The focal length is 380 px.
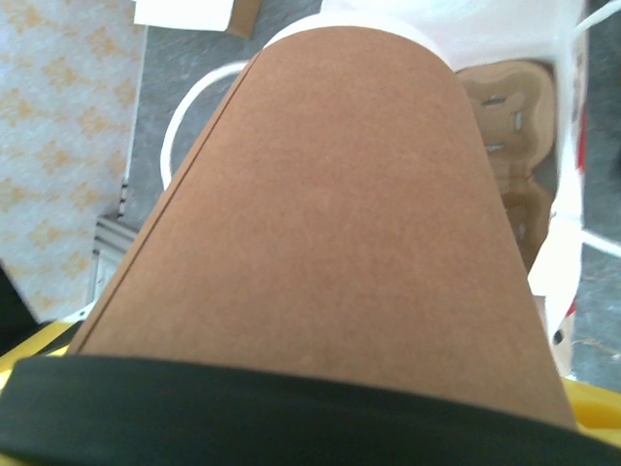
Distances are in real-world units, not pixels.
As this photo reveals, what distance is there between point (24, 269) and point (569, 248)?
81.9 cm

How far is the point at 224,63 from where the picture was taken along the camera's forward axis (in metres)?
0.583

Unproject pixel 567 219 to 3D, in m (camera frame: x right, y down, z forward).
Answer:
(0.108, -0.004, 0.160)

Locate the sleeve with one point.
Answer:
[330,194]

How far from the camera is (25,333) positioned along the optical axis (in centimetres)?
19.6

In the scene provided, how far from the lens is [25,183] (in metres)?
0.642

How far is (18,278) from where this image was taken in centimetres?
67.4

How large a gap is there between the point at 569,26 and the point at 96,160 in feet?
2.517

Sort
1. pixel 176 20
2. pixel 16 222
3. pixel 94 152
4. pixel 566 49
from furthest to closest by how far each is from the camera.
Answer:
pixel 94 152 → pixel 16 222 → pixel 176 20 → pixel 566 49

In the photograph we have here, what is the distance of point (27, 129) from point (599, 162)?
2.625 feet

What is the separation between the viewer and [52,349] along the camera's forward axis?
6.40 inches

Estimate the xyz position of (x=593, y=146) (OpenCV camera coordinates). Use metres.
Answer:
(0.268, -0.080, 0.361)

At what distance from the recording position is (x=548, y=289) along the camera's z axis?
0.552ft

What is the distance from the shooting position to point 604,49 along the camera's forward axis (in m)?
0.353

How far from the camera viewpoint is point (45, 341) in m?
0.175

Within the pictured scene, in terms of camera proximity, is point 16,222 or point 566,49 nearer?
point 566,49

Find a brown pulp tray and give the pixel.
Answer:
[505, 136]

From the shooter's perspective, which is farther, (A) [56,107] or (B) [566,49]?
(A) [56,107]

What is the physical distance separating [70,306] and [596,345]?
0.876 m
